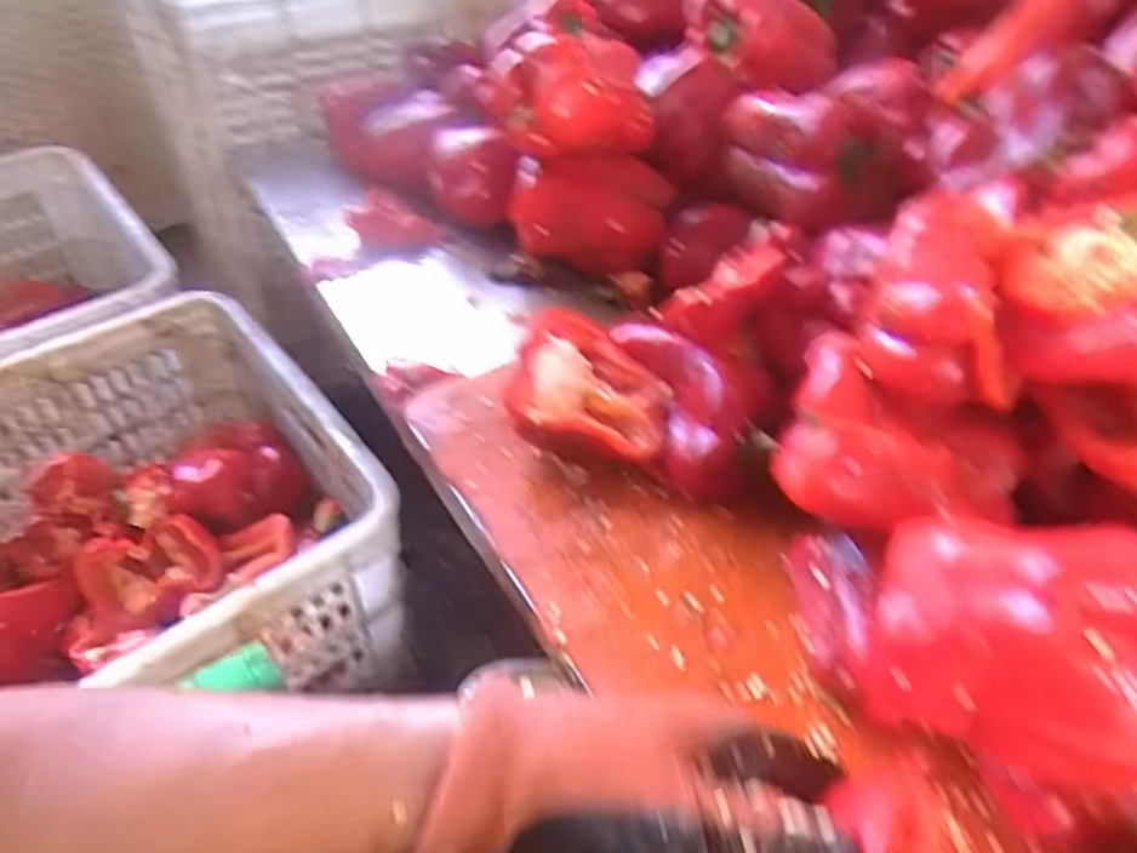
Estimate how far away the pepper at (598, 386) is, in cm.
44.2
